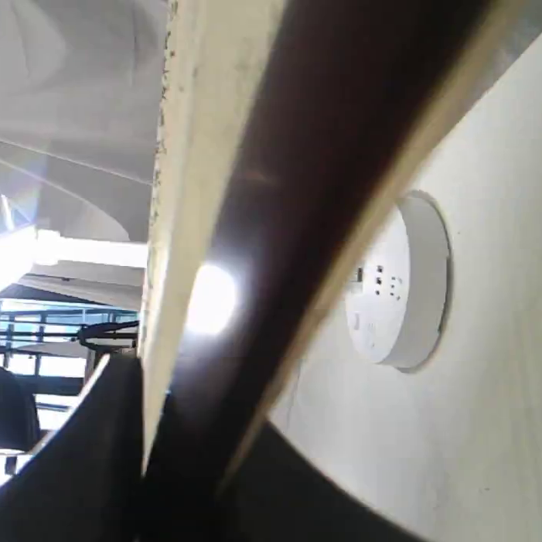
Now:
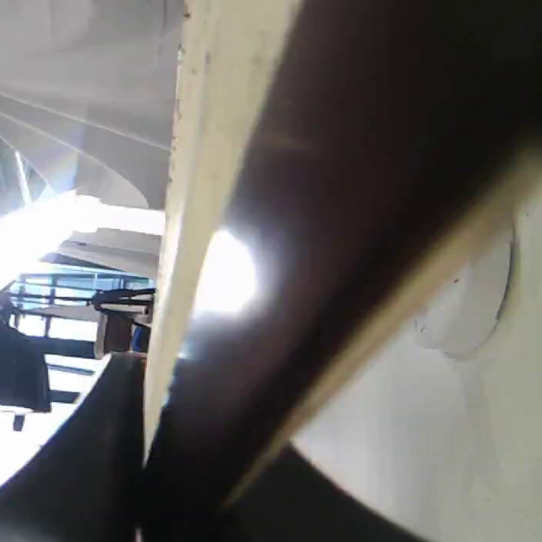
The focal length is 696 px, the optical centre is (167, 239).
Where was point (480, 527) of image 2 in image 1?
[435, 535]
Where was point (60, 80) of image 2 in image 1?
[36, 119]
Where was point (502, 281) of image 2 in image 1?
[442, 295]
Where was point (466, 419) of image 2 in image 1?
[419, 430]
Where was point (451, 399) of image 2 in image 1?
[405, 412]
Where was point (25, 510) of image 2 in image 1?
on the gripper
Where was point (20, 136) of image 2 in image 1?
out of view
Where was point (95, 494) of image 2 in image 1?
on the gripper
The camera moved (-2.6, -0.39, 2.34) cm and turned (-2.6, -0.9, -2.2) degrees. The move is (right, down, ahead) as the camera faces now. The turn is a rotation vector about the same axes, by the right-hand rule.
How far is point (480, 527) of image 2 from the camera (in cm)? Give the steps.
In image 1: (435, 535)
Lens distortion: small
Corrected for the turn = (435, 535) rotated by (2.6, 0.9, 2.2) degrees = (432, 510)
Disparity in x = 432 - 480 = -48 px
Pixels from centre = 432 - 167 = 265 px
Depth = (focal length · move right - pixels from centre · move ahead) / disparity = (696 · (-2.6) - 265 · 2.34) / (-48) = (-1809.6 - 620.1) / (-48) = -2429.7 / (-48) = 50.6 cm
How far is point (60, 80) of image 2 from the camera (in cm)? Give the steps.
In image 1: (36, 119)
Lens distortion: small
Corrected for the turn = (36, 119) rotated by (2.6, 0.9, 2.2) degrees = (51, 82)
Disparity in x = 51 - 60 = -9 px, too small to triangulate
Estimated depth ≈ 196.5 cm
